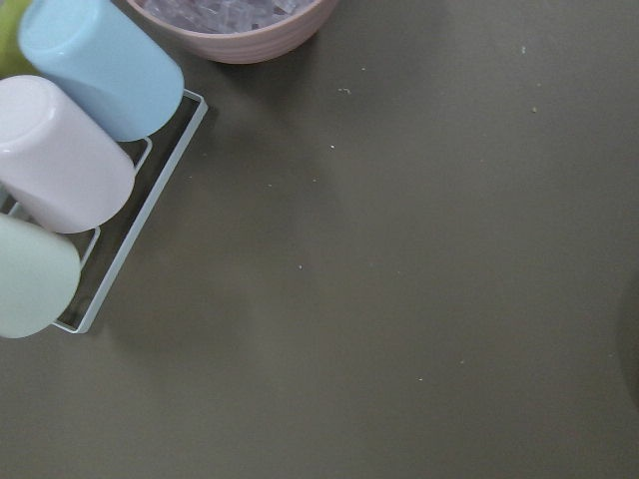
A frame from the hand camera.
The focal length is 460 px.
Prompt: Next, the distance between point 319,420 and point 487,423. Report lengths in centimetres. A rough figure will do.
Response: 13

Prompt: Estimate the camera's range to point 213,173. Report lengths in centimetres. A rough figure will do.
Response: 41

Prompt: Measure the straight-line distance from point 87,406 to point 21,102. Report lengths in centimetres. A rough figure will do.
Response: 24

